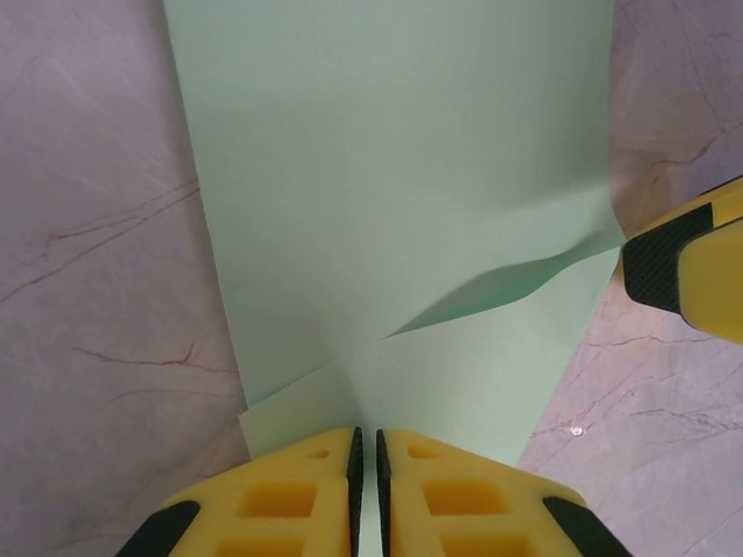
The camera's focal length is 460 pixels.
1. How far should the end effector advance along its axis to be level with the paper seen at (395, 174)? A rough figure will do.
About 20 millimetres
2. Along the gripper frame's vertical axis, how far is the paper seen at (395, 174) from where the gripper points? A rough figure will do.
Up: 52 millimetres
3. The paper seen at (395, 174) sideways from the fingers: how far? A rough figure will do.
Right: 5 millimetres
